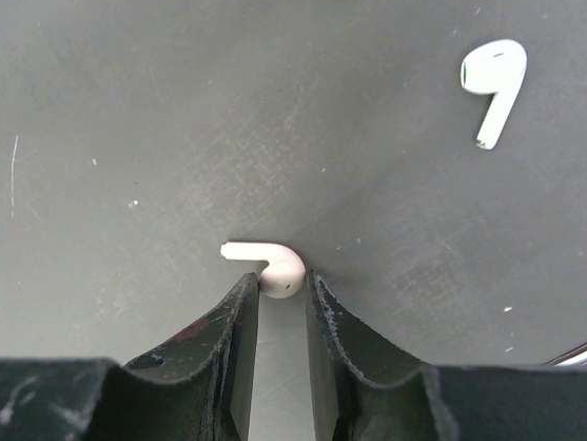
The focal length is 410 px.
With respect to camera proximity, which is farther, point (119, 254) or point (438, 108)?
point (119, 254)

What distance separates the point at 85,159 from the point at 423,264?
0.430ft

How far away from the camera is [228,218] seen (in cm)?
15.3

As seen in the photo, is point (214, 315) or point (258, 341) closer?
point (214, 315)

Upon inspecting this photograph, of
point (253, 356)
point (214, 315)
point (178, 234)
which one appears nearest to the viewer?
point (214, 315)

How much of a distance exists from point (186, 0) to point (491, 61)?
101mm

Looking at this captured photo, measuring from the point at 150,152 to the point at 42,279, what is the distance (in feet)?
0.236

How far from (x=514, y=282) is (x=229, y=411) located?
0.114 meters

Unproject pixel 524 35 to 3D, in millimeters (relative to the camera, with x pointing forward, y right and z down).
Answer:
(130, 73, -59)

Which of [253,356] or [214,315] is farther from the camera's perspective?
[253,356]

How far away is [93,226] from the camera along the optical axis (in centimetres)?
16.0

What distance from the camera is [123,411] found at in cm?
3.6

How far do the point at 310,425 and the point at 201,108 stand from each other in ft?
0.430

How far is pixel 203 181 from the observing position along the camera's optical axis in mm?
152

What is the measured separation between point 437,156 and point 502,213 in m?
0.030

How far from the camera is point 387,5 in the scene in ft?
0.437

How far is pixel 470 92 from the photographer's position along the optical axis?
13.5 cm

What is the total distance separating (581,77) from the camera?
0.429ft

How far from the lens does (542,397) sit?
33mm

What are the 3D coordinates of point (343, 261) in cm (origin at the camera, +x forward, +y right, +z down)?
(15.1, 1.8, 1.5)

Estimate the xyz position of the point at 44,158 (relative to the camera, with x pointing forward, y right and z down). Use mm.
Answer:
(157, -95, -24)

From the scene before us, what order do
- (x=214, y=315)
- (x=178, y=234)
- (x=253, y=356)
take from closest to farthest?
(x=214, y=315)
(x=253, y=356)
(x=178, y=234)

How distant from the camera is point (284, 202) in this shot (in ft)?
0.491
